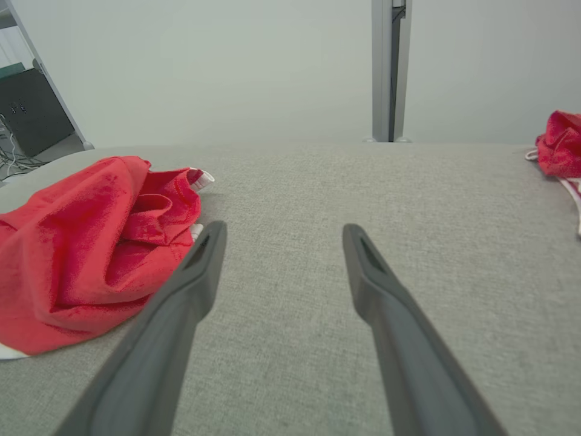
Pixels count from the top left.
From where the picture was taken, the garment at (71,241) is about 180 millimetres away.
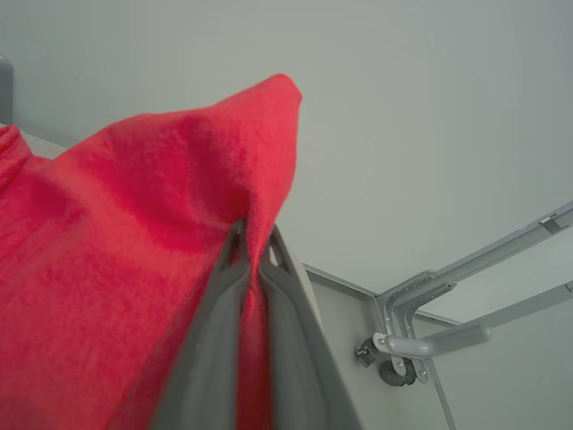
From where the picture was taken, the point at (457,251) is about 749 millimetres away.
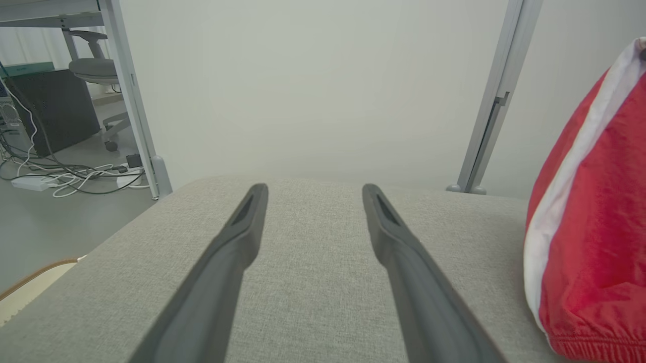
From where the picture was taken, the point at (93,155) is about 1367 millimetres away.
